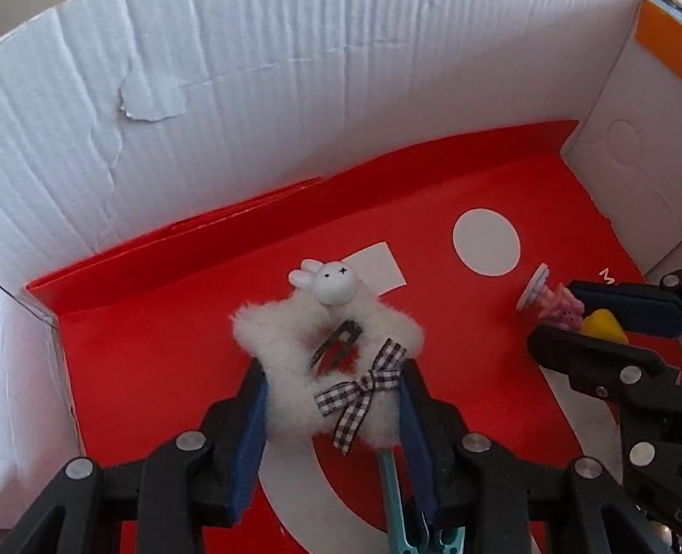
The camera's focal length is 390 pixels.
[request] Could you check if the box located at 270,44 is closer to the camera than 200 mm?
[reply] Yes.
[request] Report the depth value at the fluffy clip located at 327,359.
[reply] 116 mm.
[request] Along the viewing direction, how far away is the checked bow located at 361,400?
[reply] 107 mm.
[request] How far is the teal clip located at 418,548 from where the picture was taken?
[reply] 92 mm.
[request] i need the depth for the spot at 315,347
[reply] 117 mm.
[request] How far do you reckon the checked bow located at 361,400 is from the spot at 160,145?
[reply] 93 mm.
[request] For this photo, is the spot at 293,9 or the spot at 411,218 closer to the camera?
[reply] The spot at 293,9.
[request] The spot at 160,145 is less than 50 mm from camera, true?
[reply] No.
